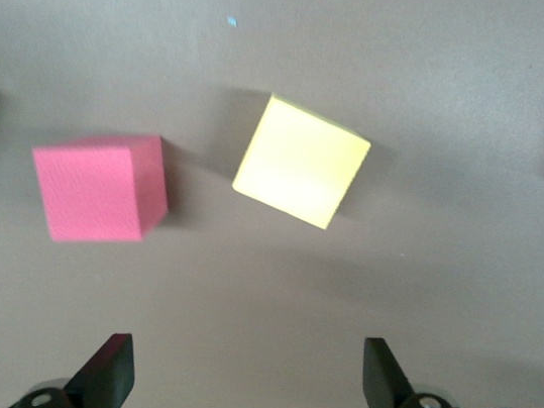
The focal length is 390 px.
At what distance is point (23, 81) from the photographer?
0.916 feet

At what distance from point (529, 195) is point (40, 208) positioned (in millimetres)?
382

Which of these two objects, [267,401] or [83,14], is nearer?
[83,14]

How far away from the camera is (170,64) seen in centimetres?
27.4

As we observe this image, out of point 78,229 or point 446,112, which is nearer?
point 78,229

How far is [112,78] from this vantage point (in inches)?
10.94

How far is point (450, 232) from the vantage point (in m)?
0.309

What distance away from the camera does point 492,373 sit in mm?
351

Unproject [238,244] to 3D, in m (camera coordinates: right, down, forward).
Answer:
(-0.027, 0.033, 0.316)

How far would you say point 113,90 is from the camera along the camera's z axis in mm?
281

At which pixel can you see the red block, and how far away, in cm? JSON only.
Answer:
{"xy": [99, 186], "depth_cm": 24.1}

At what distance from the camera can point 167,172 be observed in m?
0.298

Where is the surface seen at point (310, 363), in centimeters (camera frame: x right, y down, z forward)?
(3.5, 14.4, 35.0)

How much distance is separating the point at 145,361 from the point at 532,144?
1.200 feet

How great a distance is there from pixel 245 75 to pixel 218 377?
0.868 feet

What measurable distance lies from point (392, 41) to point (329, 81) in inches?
1.93

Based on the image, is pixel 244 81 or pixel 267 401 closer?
pixel 244 81

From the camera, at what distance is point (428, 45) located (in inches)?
10.52
